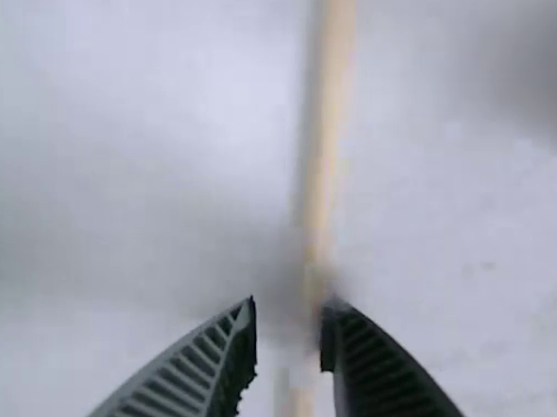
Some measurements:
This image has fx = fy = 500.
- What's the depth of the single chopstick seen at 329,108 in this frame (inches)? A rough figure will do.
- Around 4 inches.
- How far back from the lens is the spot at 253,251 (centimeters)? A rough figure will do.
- Around 12 centimeters.
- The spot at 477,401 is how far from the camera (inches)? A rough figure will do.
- Around 5 inches.
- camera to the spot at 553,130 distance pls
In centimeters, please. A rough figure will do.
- Around 11 centimeters.
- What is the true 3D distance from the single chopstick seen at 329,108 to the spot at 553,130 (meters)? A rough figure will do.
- Around 0.05 meters.
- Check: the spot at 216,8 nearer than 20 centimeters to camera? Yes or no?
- Yes.
